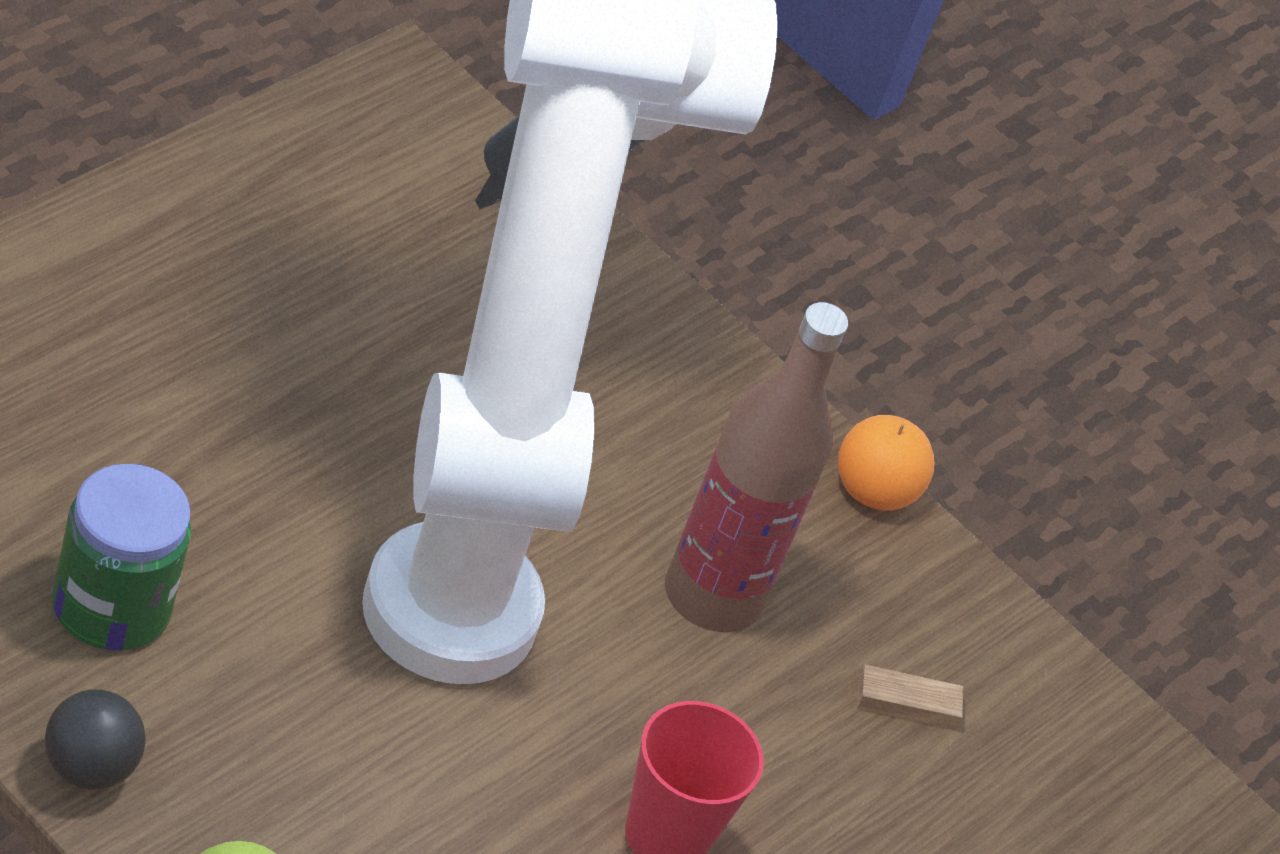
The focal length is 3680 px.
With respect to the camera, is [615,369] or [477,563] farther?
[615,369]

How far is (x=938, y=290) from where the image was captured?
436.0cm

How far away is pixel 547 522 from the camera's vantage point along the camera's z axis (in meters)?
2.50

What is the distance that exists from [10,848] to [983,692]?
3.951ft

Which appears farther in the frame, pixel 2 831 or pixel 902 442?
pixel 2 831

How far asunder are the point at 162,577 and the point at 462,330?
1.376 ft

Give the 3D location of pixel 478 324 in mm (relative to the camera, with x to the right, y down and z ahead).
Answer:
(-108, -68, 2457)

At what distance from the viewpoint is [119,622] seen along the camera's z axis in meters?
2.52

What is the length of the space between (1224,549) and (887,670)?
1.58 meters

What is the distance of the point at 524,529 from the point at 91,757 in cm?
33.5

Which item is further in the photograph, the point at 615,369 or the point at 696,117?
the point at 615,369

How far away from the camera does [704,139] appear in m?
4.43

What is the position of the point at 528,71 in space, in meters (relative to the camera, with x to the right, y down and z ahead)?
(-0.071, -0.226, 2.338)

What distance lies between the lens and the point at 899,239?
4401 mm

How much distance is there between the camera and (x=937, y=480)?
4.16 metres

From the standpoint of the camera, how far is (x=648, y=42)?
91.67 inches

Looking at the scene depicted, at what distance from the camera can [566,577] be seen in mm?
2695
